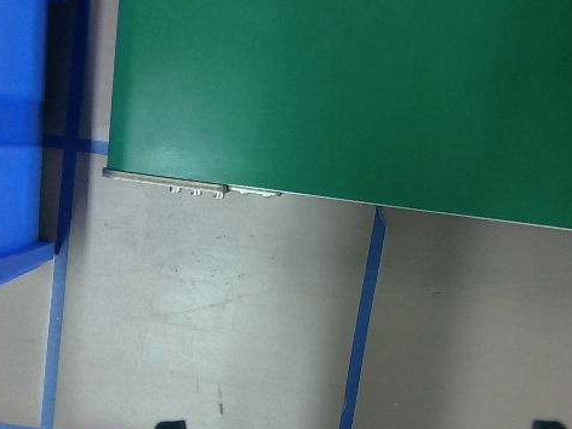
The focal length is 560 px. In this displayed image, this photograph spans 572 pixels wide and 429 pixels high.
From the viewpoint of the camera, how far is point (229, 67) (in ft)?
1.153

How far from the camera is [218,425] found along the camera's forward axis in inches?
17.89

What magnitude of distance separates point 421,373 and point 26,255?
12.08 inches

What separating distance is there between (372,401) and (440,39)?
27.8 cm

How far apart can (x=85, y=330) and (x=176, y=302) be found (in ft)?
0.250

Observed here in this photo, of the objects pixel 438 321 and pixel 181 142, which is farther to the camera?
pixel 438 321

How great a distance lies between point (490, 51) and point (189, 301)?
0.921 feet

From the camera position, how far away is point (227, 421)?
1.488ft

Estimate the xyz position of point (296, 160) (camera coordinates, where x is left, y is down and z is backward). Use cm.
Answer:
(-0.7, -3.4, -35.4)

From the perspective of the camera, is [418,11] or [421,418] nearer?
[418,11]

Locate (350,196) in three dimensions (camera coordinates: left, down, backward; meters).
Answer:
(-0.041, -0.011, -0.353)

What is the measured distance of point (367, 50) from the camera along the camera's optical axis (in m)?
0.345

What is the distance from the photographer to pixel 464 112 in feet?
1.135

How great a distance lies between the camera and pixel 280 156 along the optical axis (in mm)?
355

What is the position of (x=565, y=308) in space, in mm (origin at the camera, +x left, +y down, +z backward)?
(-218, 73, -425)

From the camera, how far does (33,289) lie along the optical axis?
0.449 meters

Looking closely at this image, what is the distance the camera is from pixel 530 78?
342 millimetres

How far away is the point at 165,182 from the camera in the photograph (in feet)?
1.181

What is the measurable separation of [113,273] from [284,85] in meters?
0.205

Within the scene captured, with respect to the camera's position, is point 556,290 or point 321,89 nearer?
point 321,89

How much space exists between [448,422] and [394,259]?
0.142 m
